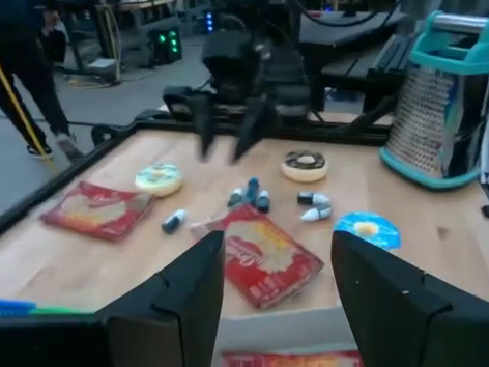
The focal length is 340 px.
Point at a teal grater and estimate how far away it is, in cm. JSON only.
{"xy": [431, 150], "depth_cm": 53.4}
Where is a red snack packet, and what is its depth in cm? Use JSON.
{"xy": [271, 266], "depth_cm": 40.9}
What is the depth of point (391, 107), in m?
0.65
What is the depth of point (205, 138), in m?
0.41
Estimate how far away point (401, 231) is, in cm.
47.5
